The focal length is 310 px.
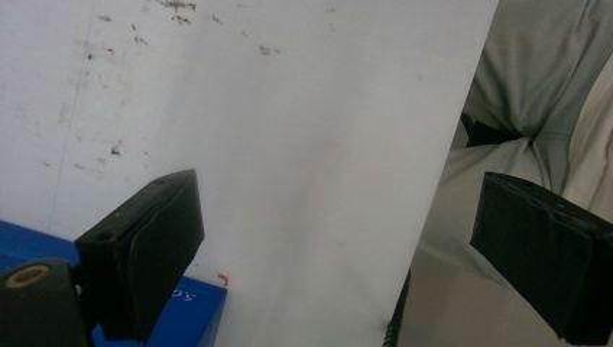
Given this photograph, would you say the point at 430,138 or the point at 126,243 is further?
the point at 430,138

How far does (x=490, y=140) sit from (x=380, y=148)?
13.01 inches

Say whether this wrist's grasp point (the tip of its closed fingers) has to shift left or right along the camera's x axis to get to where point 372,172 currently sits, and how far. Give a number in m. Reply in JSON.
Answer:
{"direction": "right", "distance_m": 0.043}

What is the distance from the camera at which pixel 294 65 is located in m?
0.245

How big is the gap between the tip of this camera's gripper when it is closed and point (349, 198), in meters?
0.144

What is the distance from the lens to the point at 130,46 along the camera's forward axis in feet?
0.800

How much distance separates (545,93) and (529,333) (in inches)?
37.15

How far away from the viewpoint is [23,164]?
25.3 cm

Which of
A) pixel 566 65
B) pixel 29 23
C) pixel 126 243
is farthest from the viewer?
pixel 566 65

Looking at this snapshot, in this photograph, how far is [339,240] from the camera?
0.259 m

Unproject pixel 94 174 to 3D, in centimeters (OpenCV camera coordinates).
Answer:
(-17.3, 0.0, 25.3)

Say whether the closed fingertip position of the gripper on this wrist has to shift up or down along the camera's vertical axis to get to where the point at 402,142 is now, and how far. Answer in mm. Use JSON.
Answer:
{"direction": "up", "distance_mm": 33}

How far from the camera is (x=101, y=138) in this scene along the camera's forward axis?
25.1 cm

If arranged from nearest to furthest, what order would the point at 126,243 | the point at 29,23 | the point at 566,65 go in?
the point at 126,243 < the point at 29,23 < the point at 566,65

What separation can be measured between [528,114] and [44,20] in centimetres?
51.9

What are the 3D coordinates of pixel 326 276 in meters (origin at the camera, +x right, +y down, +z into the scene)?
(0.016, 0.086, 0.262)

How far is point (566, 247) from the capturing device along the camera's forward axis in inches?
2.53

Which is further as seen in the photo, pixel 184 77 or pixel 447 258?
pixel 447 258

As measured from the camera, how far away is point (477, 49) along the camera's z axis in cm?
24.4

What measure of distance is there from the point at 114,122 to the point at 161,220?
0.720 feet

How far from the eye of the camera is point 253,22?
242 millimetres

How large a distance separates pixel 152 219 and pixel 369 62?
0.217m

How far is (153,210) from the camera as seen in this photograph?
0.072 m

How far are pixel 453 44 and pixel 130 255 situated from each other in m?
0.263

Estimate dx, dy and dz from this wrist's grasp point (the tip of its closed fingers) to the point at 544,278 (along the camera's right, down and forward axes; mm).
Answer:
(44, 16, -43)

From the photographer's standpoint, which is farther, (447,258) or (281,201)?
(447,258)

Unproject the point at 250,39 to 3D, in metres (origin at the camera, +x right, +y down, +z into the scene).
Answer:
(-0.044, -0.104, 0.243)
